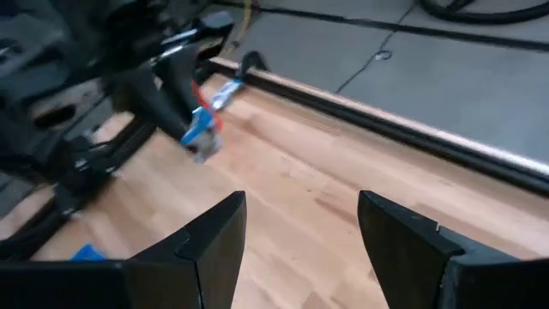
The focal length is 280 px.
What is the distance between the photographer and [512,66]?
138.7 cm

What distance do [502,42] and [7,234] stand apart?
2140 millimetres

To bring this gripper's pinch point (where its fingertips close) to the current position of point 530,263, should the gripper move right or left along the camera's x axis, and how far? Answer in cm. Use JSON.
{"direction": "right", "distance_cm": 2.7}

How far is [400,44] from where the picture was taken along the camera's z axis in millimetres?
1717

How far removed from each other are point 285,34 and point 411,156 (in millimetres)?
2028

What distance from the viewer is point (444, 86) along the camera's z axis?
1453 millimetres

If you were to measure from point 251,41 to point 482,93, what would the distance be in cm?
165.8

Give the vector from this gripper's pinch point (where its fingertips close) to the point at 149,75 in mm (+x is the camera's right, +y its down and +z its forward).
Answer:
(-111, -80, 104)

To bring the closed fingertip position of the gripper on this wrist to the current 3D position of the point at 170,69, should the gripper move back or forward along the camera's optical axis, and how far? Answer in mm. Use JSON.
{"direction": "forward", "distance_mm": 119}

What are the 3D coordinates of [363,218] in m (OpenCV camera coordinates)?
(0.030, 0.023, 0.100)

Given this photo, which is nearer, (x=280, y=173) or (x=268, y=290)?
(x=268, y=290)

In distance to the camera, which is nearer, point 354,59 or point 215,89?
point 215,89

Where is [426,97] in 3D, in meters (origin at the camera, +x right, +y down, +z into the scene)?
(0.769, -0.298, 1.448)

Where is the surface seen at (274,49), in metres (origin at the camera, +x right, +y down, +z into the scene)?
(-0.038, -0.800, 2.117)

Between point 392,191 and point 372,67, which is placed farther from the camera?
point 372,67

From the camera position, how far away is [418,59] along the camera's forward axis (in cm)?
160.7

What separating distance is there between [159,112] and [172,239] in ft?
0.578

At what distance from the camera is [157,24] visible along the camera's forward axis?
222mm

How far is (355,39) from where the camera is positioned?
188.0cm

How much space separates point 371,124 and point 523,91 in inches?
53.38

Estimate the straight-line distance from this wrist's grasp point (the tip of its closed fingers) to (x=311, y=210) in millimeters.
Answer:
294

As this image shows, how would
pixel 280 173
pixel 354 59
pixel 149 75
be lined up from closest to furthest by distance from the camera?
pixel 149 75 < pixel 280 173 < pixel 354 59

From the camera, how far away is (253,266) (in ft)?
1.241

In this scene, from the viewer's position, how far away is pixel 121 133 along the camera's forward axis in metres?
0.631

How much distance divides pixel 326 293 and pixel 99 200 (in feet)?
1.576

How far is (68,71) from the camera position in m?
0.184

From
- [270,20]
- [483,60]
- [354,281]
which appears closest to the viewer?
[354,281]
